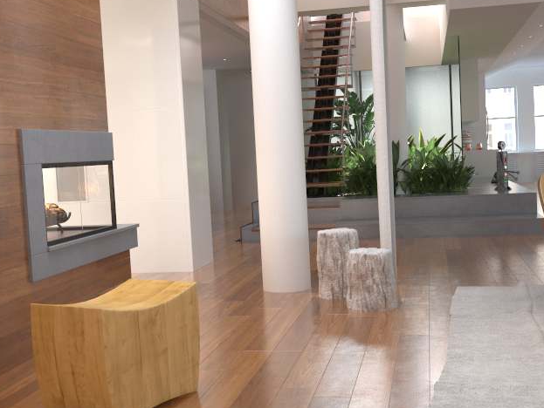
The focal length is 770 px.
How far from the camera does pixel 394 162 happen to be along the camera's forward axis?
898cm

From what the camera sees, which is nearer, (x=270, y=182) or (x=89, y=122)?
(x=89, y=122)

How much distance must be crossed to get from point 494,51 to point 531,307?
8095 millimetres

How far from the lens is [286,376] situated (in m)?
3.19

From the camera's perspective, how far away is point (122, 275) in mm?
4836

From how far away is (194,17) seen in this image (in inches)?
259

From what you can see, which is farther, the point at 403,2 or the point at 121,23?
the point at 403,2

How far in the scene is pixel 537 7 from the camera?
25.8 ft

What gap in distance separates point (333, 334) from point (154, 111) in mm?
3023

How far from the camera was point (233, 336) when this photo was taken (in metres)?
3.93

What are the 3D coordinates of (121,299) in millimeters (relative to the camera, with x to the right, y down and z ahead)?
(-578, 368, 2984)

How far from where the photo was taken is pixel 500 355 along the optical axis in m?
3.30

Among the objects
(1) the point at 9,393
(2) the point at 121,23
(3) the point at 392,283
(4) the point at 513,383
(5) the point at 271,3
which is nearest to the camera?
(4) the point at 513,383

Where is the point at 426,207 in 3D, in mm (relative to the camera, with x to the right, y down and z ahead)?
(1682, 43, 8411)

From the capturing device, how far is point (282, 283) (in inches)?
201

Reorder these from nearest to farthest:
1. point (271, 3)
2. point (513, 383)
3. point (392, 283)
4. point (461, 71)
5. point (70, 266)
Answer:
point (513, 383), point (70, 266), point (392, 283), point (271, 3), point (461, 71)

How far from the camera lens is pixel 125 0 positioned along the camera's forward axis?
6.22 metres

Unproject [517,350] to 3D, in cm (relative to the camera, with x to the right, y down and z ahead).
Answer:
(108, 64, 339)

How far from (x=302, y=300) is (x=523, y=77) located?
1380 cm

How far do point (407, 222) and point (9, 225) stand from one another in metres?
5.03

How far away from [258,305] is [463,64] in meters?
8.76

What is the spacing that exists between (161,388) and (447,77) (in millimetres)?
11144

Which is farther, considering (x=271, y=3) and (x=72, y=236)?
(x=271, y=3)
